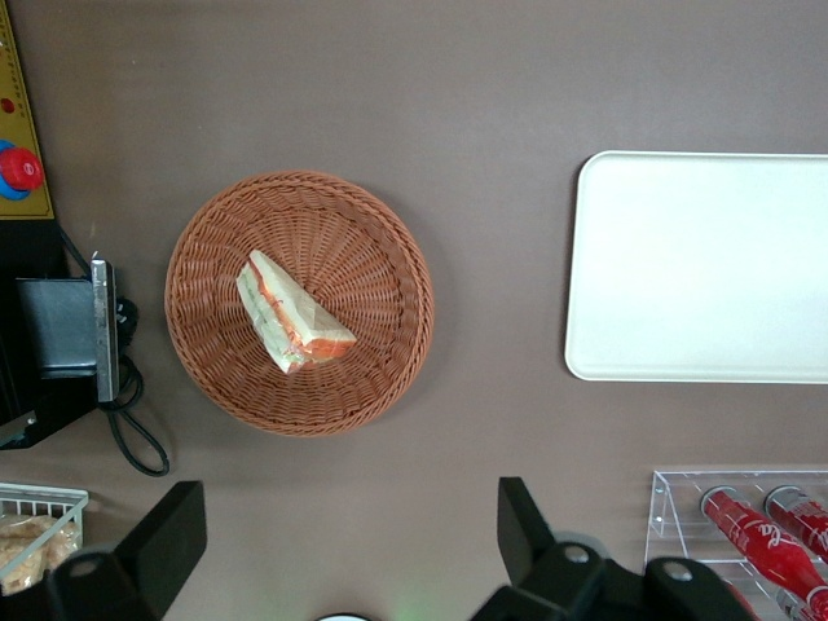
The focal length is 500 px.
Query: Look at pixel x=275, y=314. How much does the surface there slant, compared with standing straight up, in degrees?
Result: approx. 48°
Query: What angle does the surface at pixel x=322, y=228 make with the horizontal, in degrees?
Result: approx. 2°
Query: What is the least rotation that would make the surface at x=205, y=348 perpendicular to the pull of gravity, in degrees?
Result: approx. 61°
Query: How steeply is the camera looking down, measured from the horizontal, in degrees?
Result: approx. 78°
